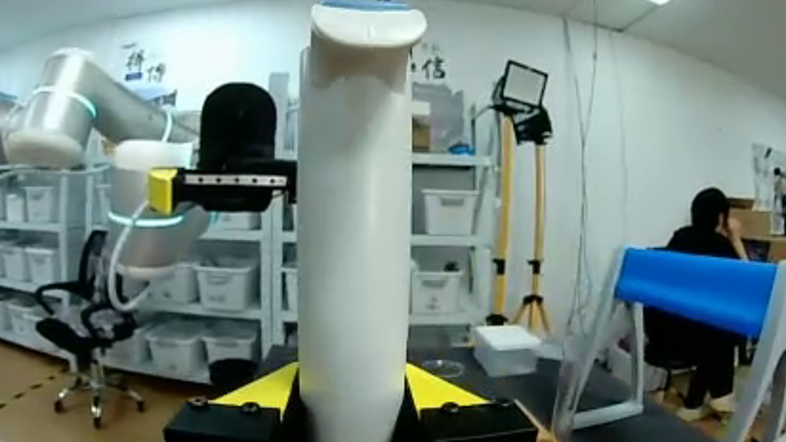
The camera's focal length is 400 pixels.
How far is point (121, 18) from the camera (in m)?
2.581
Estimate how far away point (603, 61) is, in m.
2.542
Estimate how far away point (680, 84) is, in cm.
251.8
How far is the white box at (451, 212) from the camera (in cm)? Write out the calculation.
Real size ≈ 25.4 cm
Edge pixels: (426, 212), (474, 212)
Size in pixels = 474 - 426 = 48 px
Depth = focal length × real size / size in pixels = 400 × 25.4 / 48 = 211.7 cm
